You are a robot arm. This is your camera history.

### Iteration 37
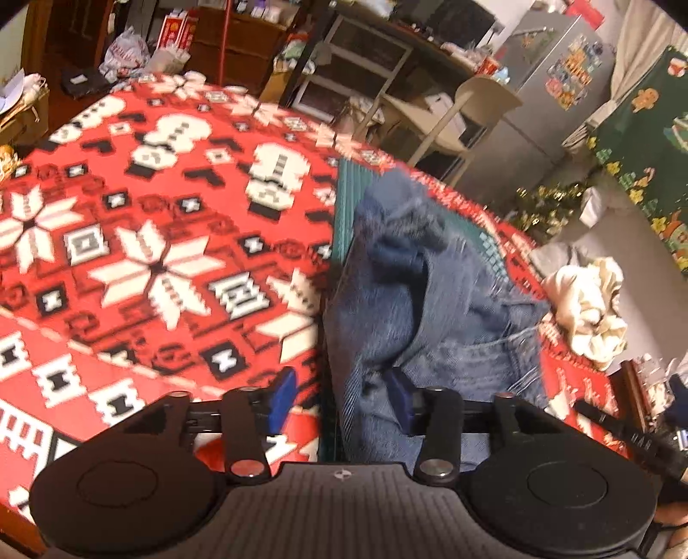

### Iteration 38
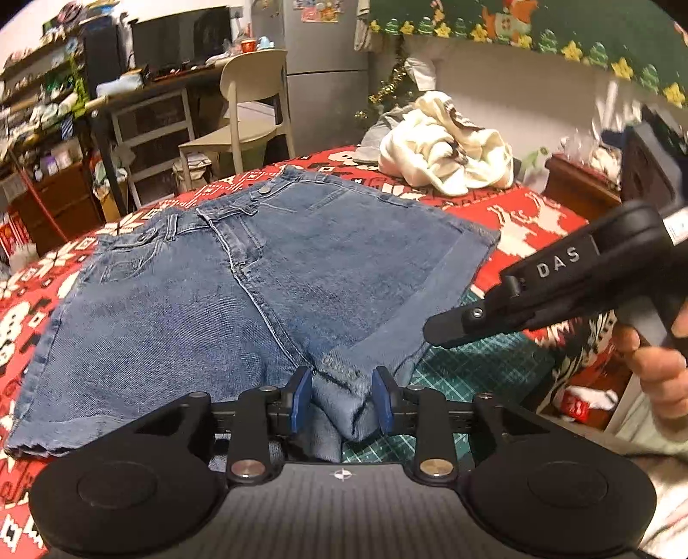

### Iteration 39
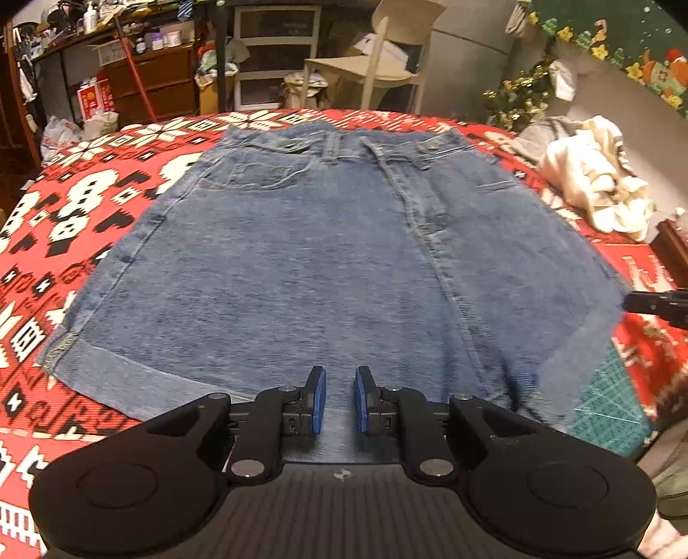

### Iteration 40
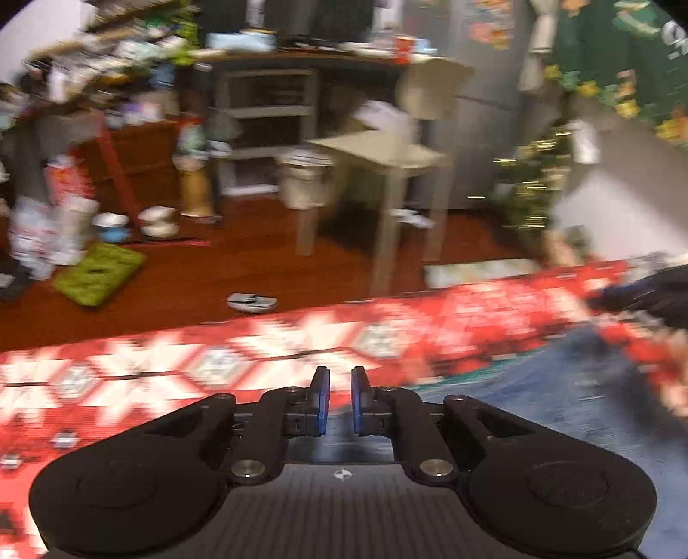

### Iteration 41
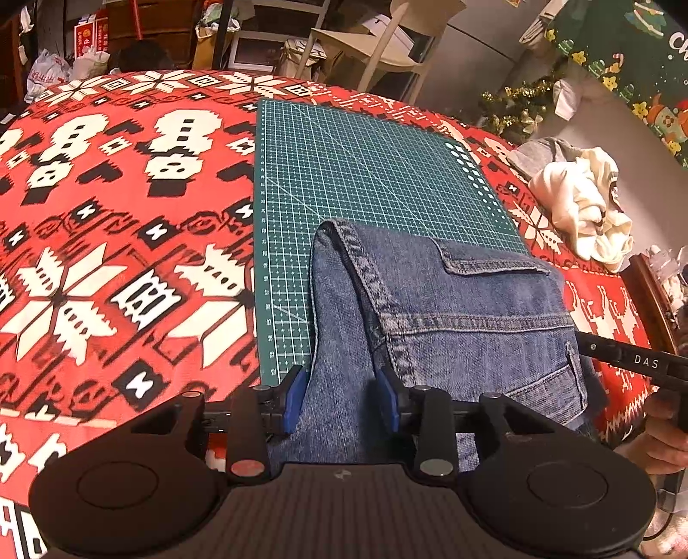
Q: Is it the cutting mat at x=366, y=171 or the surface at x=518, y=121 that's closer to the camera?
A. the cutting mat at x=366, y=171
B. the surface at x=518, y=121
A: A
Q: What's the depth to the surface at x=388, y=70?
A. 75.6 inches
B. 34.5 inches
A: B
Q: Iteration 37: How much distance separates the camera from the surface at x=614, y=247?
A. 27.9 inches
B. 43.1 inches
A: B
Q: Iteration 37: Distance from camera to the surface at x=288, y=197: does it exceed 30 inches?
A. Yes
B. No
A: B
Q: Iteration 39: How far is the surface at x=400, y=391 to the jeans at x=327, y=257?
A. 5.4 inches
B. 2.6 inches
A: A
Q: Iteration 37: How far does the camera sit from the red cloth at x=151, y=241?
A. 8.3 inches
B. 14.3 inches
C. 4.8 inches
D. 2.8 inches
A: A
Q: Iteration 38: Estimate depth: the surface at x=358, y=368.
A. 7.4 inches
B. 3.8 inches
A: A
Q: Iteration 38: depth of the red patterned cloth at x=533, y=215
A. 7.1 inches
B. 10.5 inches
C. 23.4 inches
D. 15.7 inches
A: D
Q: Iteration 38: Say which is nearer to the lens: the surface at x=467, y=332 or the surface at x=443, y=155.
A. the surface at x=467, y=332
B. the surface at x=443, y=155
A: A
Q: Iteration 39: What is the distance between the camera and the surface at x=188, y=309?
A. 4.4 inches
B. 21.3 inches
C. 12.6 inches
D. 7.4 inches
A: D
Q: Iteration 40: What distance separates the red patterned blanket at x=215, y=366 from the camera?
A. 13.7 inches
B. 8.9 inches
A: B
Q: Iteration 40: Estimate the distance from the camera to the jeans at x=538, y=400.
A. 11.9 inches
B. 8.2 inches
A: B
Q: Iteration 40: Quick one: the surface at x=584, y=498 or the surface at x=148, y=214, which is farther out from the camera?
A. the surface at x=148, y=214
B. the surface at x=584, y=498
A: A
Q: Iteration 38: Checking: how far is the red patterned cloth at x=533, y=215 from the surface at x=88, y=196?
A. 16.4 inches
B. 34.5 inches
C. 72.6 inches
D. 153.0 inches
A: C
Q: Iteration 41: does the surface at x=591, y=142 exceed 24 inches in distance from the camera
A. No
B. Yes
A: B
